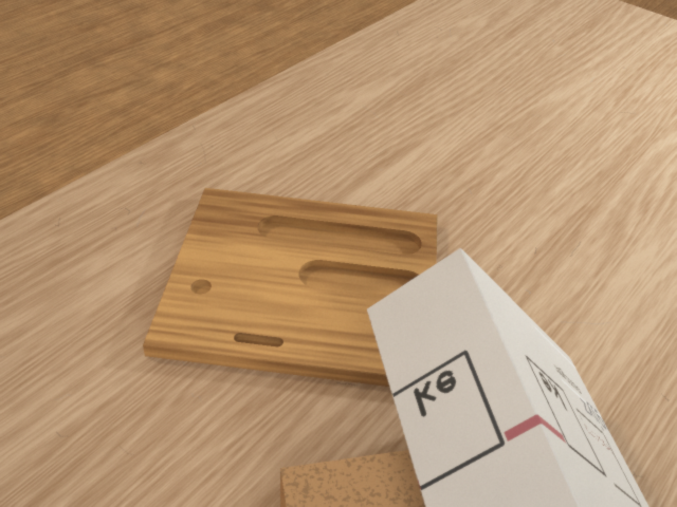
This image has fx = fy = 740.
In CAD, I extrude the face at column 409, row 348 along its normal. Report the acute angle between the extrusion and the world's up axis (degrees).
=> 41 deg
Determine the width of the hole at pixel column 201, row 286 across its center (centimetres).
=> 1.2 cm
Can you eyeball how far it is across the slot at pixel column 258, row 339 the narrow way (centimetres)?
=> 0.7 cm
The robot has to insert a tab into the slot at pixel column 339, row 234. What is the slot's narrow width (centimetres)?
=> 2.2 cm
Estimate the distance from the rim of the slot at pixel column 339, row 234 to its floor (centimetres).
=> 0.7 cm
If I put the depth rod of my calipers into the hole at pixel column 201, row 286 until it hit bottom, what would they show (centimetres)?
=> 0.4 cm
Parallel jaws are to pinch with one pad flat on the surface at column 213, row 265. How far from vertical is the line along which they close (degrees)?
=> 0 deg
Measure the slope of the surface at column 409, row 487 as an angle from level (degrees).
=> 0 deg
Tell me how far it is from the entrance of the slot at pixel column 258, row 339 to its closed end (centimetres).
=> 0.6 cm
